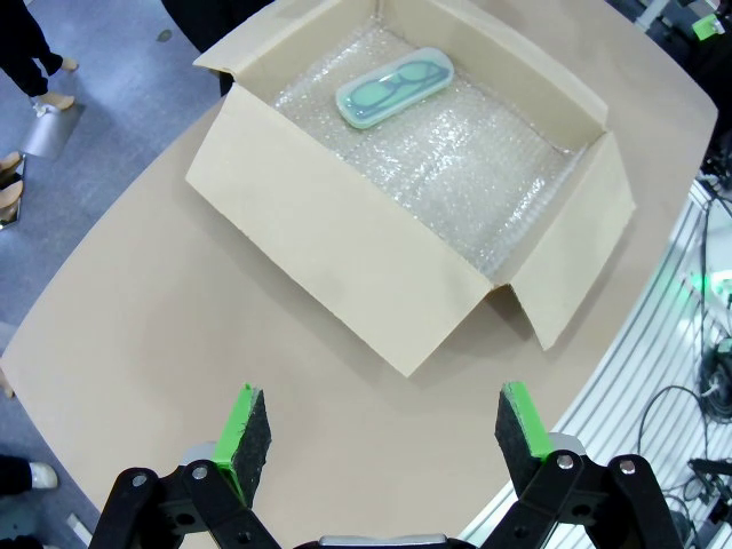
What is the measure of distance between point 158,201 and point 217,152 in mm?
118

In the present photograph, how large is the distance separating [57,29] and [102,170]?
125.5 centimetres

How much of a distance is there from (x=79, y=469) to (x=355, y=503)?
355 millimetres

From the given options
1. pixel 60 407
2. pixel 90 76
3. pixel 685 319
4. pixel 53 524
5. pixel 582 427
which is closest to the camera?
pixel 60 407

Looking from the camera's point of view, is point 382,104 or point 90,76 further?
point 90,76

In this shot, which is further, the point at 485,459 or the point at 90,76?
the point at 90,76

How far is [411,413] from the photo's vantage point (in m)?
0.440

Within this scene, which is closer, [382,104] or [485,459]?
[485,459]

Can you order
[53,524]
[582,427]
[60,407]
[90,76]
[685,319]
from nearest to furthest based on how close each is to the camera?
[60,407]
[582,427]
[685,319]
[53,524]
[90,76]

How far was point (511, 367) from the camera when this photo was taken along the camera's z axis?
454 millimetres

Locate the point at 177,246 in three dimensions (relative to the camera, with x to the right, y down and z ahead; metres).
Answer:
(-0.226, -0.041, 0.464)

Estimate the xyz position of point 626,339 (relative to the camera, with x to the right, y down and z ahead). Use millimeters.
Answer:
(446, 100, 609)

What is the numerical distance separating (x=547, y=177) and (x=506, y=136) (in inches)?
3.00

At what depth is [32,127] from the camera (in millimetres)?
1445

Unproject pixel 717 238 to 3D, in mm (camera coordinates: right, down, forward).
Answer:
(750, -90, 651)

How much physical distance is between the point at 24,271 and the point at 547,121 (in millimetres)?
1878

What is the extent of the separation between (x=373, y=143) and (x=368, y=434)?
0.340 meters

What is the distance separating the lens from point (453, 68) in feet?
1.599

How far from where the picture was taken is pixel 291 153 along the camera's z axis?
397 millimetres

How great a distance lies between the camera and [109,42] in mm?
1562

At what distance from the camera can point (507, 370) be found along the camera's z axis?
454 millimetres

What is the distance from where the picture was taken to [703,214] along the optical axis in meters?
0.669

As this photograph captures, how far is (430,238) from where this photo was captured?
0.373 m
